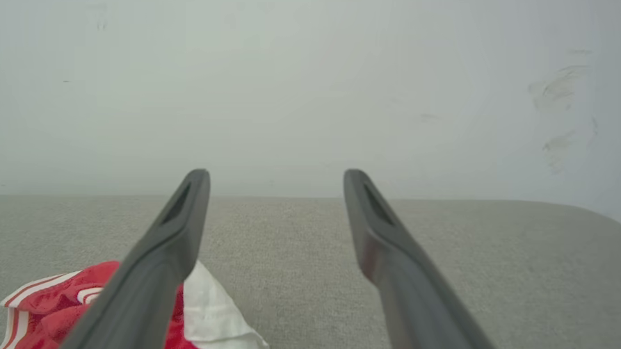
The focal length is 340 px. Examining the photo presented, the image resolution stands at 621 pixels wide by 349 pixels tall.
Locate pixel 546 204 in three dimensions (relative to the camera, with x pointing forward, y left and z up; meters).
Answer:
(0.479, -0.312, -0.039)

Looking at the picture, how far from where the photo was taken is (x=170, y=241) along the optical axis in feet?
0.254

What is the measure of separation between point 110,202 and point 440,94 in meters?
0.540

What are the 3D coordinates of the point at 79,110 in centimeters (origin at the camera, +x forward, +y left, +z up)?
(60.1, 44.4, 12.4)

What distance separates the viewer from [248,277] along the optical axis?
0.326 meters

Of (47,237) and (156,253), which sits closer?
(156,253)

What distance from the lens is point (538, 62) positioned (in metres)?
0.532

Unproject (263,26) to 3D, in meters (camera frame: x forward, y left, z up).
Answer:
(0.525, 0.074, 0.235)

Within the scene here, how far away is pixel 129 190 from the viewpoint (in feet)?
2.195

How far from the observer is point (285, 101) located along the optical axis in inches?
22.61

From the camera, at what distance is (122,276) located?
0.220 feet

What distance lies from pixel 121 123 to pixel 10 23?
0.265m

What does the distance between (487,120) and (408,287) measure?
57.4 cm

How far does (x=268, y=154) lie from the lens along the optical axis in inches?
24.32

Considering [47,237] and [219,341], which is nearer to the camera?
[219,341]

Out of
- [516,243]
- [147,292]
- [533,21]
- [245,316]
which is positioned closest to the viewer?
[147,292]

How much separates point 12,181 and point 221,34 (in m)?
0.599

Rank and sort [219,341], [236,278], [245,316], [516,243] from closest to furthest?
[219,341], [245,316], [236,278], [516,243]

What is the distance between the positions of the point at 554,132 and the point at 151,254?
0.664 m

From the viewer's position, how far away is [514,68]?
537 millimetres

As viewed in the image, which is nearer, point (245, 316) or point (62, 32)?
point (245, 316)

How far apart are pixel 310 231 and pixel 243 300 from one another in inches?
4.76

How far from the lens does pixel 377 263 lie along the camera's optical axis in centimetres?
8.4
